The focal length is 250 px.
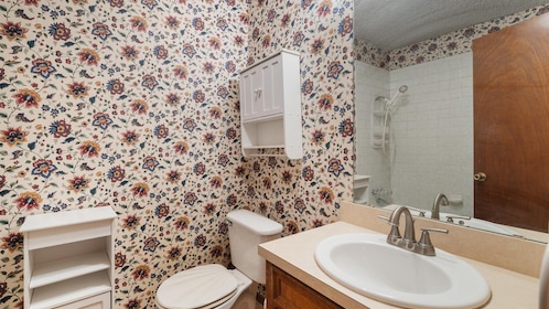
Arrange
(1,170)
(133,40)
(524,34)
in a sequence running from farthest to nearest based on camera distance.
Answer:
(133,40)
(1,170)
(524,34)

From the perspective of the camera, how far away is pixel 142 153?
149 centimetres

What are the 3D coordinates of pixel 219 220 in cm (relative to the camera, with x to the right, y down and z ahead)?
(-42, 49, 184)

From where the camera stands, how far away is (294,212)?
1644 mm

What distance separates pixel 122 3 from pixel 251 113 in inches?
40.4

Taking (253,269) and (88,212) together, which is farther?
(253,269)

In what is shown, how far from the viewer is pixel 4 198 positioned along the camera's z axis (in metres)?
1.10

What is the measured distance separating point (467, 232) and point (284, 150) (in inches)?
35.7

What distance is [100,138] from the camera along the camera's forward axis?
52.9 inches

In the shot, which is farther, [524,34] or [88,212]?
[88,212]

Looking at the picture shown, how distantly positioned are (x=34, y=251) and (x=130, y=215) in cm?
46

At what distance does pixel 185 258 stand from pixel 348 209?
115 cm

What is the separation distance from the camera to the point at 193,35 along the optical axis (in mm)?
1671

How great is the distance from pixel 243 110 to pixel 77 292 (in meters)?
1.40

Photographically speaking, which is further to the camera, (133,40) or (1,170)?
(133,40)

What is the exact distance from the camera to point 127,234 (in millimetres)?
1438

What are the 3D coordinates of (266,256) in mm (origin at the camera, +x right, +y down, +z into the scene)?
(-43, 411, 1014)

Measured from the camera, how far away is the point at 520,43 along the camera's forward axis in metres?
0.87

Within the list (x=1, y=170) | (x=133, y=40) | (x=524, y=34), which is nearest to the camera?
(x=524, y=34)

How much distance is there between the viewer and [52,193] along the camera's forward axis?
1.22 m

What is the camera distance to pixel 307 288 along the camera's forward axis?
0.86m

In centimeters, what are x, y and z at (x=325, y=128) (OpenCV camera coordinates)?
(28, -15, 145)

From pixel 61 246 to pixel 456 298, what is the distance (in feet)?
5.61
